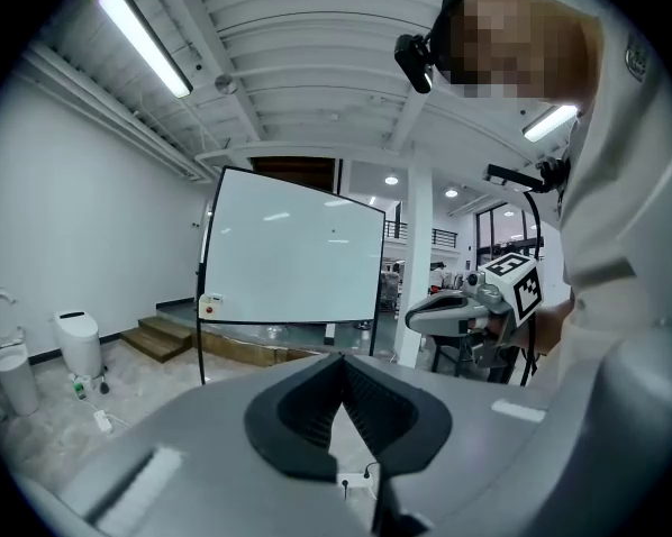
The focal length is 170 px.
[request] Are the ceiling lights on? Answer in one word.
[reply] Yes
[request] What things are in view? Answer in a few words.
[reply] Gripper, whiteboard, person, toilets, steps, ceiling lights, pillar
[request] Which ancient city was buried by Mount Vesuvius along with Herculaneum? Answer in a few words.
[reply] Pompeii
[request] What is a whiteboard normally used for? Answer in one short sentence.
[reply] It is used for writing or drawing with erasable markers.
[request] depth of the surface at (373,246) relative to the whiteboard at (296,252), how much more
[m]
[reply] 0.269 m
